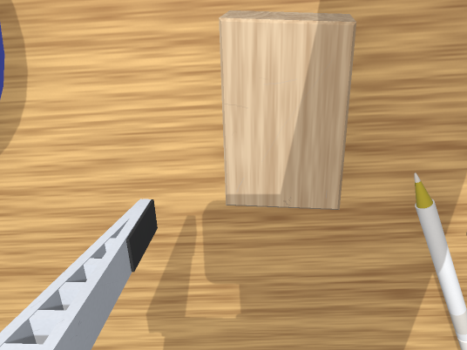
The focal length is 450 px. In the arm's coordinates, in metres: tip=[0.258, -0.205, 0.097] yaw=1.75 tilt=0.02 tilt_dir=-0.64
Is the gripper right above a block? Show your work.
Block: at (285, 106)
Where the gripper would land: (309, 143)
Offset right in the picture ≈ -0.011 m
Offset up in the picture ≈ 0.017 m
Picture right, in the arm's axes = (cos(yaw), sin(yaw)) = (cos(1.75), sin(1.75)) = (-0.178, 0.984)
Picture up, in the arm's axes = (-sin(yaw), cos(yaw)) = (-0.984, -0.178)
Move = offset right × picture right + offset up × picture up = -0.011 × (-0.178, 0.984) + 0.017 × (-0.984, -0.178) = (-0.015, -0.014) m
Goal = tip + move = (0.258, -0.205) + (-0.015, -0.014) = (0.243, -0.219) m
Distance to move = √((-0.015)² + (-0.014)²) = 0.021 m
Lined up (within 0.02 m)? 0.021 ≥ 0.02, so no
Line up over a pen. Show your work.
Pen: at (444, 267)
Where the gripper would land: (309, 143)
Offset right in the picture ≈ 0.079 m
Offset up in the picture ≈ -0.081 m
Picture right, in the arm's axes = (cos(yaw), sin(yaw)) = (cos(1.75), sin(1.75)) = (-0.178, 0.984)
Picture up, in the arm's axes = (-sin(yaw), cos(yaw)) = (-0.984, -0.178)
Move = offset right × picture right + offset up × picture up = 0.079 × (-0.178, 0.984) + (-0.081) × (-0.984, -0.178) = (0.066, 0.092) m
Goal = tip + move = (0.258, -0.205) + (0.066, 0.092) = (0.324, -0.113) m
Distance to move = √(0.066² + 0.092²) = 0.113 m
Lined up before moving (within 0.02 m)? 0.113 ≥ 0.02, so no
